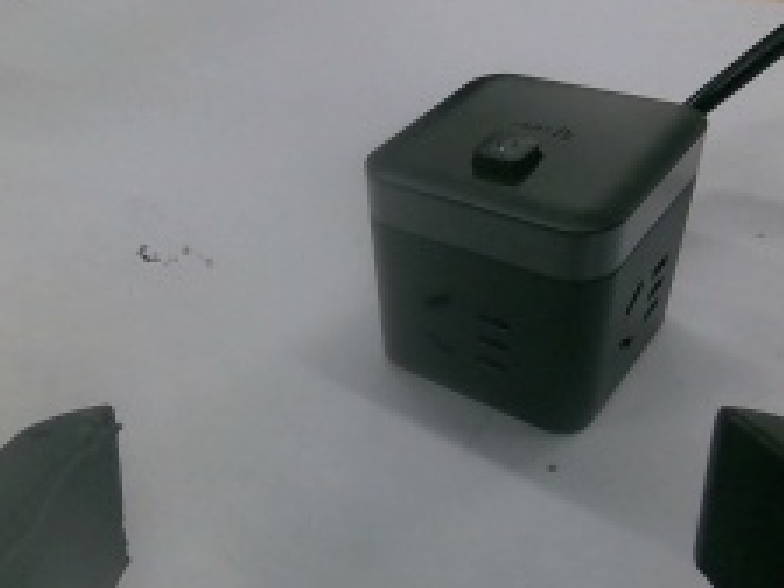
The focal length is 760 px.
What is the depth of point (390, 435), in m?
0.186
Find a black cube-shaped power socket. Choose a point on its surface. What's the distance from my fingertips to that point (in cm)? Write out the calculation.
Where the fingertips would meet: pixel (401, 442), depth ≈ 11.2 cm
Black cube-shaped power socket: pixel (530, 183), depth ≈ 15.3 cm
Ahead = object depth - fingertip depth = 15.3 - 11.2 = 4.1 cm
Right of the fingertips ≈ 2.9 cm
Down from the fingertips ≈ -5.0 cm
Straight-line distance = sqrt(ahead^2 + right^2 + down^2) = sqrt(4.1^2 + 2.9^2 + (-5.0)^2) = 7.1 cm
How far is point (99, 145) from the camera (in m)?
0.322
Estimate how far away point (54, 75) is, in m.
0.385
